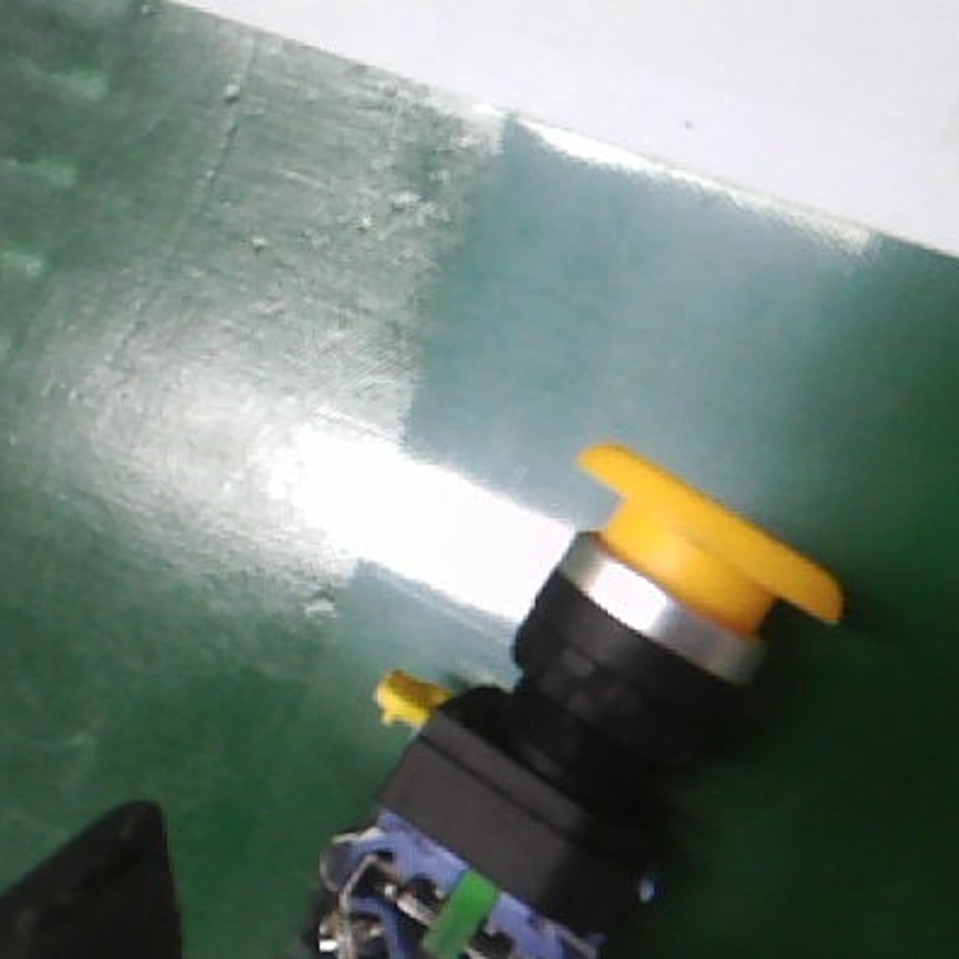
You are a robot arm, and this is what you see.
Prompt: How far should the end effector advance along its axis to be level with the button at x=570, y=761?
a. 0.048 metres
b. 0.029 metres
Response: b.

